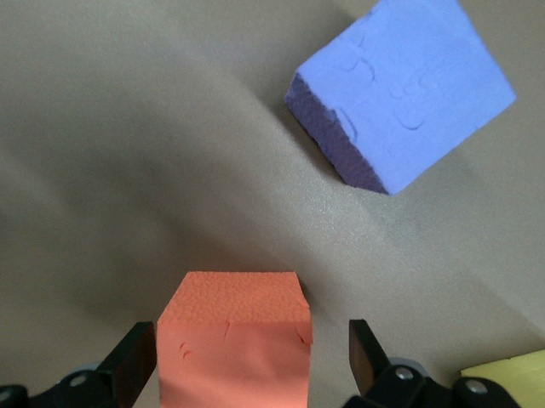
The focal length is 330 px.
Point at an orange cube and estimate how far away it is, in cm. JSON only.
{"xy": [235, 329], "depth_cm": 12.0}
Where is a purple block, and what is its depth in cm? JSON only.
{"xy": [410, 81], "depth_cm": 11.6}
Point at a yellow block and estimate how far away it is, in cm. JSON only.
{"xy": [521, 374], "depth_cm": 17.9}
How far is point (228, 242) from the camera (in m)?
0.176
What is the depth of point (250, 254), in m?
0.177
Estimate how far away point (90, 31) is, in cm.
16.1
